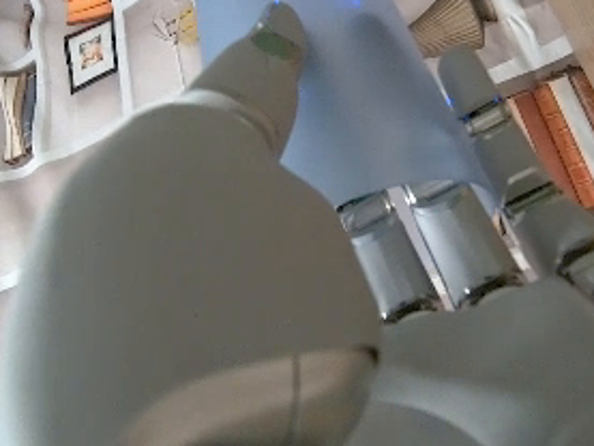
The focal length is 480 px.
[request] Report the depth value at point (x=550, y=46). (in m)
[reply] 0.443 m
[request] whats closer to the camera point (x=391, y=249) or point (x=492, y=22)
[reply] point (x=391, y=249)
[request] In this picture, how far from the camera is point (x=517, y=18)? (in m)
[reply] 0.460 m
[request] Please report the distance between the lens and point (x=483, y=106). (in m)
[reply] 0.130 m
[request] Point (x=470, y=266) and point (x=569, y=88): which one is nearer to the camera?
[reply] point (x=470, y=266)
[request] Give me the direct distance from point (x=483, y=106) to point (x=569, y=88). (in m)
[reply] 0.375 m
